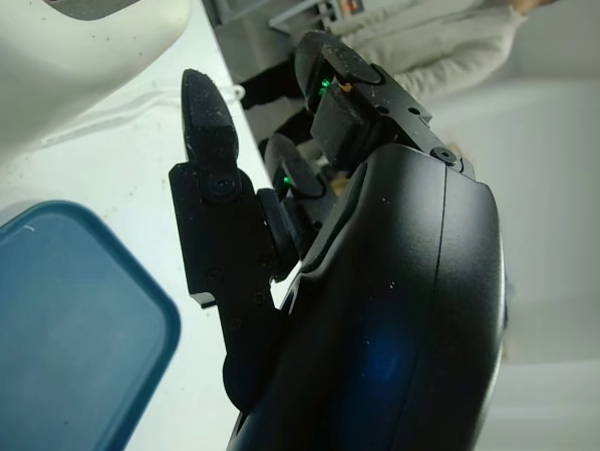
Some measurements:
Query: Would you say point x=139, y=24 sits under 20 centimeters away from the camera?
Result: yes
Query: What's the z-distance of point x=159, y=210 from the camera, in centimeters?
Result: about 29.9 centimeters
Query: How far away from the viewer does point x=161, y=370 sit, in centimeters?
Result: about 25.3 centimeters
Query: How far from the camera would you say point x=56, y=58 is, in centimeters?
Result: about 7.4 centimeters
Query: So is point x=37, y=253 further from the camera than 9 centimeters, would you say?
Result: yes
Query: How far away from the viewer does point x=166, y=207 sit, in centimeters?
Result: about 30.7 centimeters
